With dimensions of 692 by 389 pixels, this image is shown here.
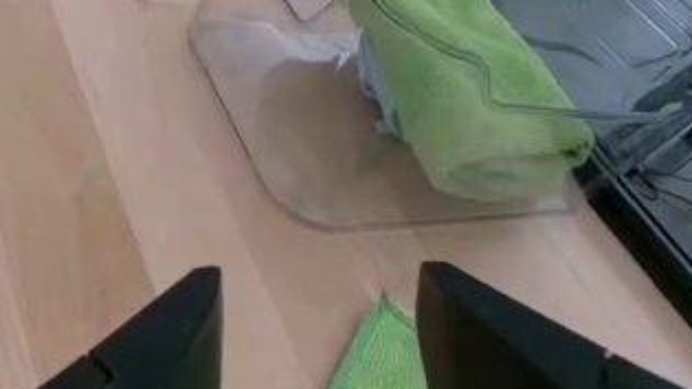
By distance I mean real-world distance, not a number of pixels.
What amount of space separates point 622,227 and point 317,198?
0.213 metres

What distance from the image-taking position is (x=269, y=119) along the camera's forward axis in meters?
0.349

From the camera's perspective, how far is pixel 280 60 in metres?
0.394

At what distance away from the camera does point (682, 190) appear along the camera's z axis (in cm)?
295.9

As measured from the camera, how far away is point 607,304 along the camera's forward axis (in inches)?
15.35

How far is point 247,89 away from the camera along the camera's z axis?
1.176ft

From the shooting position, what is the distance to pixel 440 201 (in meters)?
0.376

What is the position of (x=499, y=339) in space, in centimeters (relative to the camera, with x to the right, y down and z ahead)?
(1.6, 1.6, 8.2)

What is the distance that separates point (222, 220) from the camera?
289 mm

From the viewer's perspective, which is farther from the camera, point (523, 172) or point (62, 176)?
point (523, 172)

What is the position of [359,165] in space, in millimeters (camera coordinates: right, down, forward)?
(5, -15, 362)

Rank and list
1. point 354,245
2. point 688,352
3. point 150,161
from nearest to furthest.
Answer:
1. point 150,161
2. point 354,245
3. point 688,352

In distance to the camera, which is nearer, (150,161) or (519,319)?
(519,319)

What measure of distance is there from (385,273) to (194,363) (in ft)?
0.799

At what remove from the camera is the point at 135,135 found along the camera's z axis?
295 mm

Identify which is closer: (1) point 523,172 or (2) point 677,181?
(1) point 523,172

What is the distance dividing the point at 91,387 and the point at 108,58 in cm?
28.2

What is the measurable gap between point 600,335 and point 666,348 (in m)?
0.046

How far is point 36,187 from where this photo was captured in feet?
0.820

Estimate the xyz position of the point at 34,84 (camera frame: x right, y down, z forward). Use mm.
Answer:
(-131, -46, 283)

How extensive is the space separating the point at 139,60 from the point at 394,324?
6.67 inches

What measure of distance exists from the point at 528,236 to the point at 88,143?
238 mm

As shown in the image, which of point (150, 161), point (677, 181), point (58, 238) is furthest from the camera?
point (677, 181)
